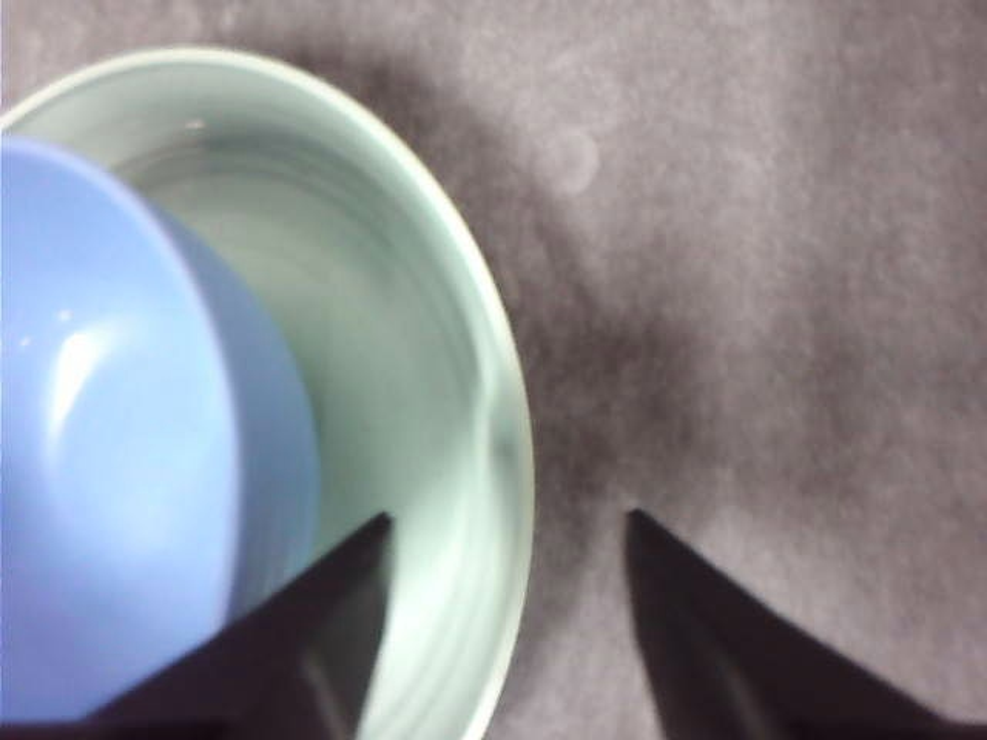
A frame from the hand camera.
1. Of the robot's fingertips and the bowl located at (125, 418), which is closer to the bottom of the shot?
the robot's fingertips
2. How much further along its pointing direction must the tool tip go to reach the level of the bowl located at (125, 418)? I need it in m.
0.063 metres
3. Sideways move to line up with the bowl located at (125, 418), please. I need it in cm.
left by 10.1 centimetres
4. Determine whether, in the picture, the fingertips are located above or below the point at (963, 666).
above
